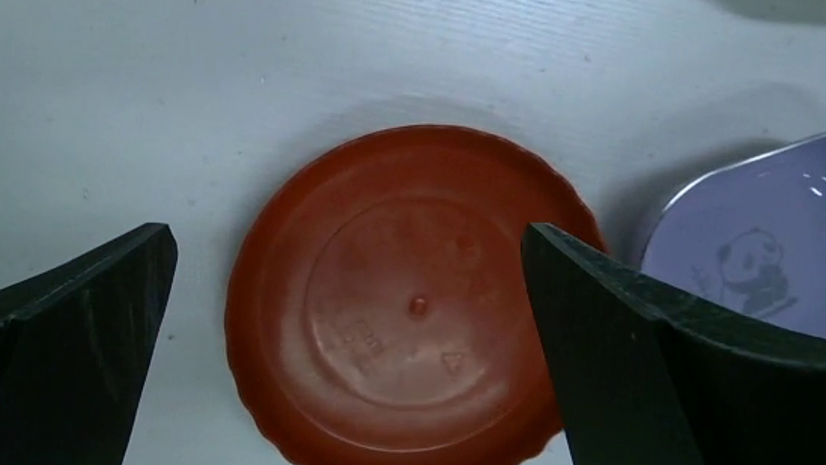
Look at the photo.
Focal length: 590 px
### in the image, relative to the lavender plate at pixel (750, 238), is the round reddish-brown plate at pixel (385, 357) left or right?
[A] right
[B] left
B

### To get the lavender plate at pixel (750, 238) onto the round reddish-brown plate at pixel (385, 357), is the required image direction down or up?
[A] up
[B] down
B

